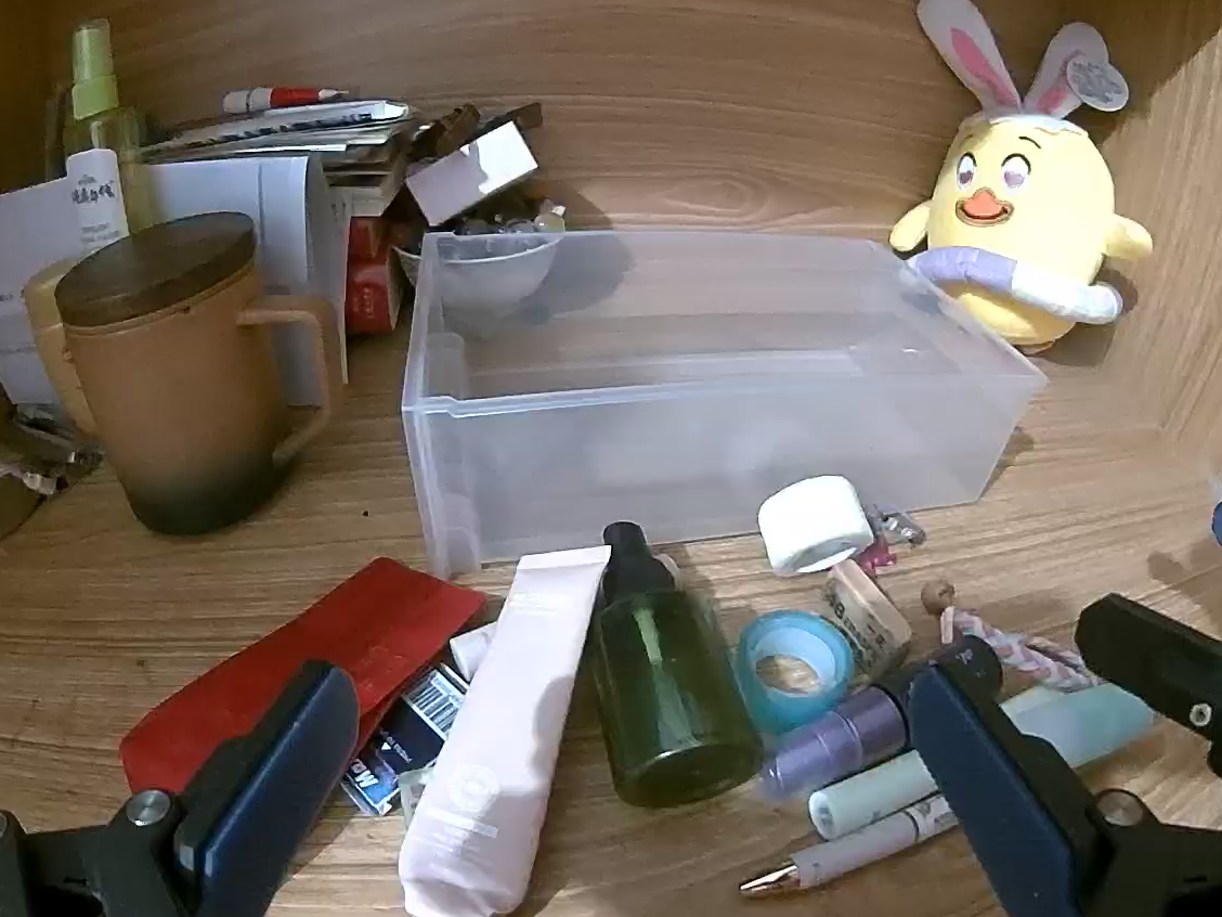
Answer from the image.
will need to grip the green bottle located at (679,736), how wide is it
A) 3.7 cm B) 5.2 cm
A)
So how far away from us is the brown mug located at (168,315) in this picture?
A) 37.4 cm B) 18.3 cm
B)
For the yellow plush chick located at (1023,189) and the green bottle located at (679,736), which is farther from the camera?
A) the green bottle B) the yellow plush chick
B)
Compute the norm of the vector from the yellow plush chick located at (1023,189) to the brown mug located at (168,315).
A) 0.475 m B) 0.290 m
A)
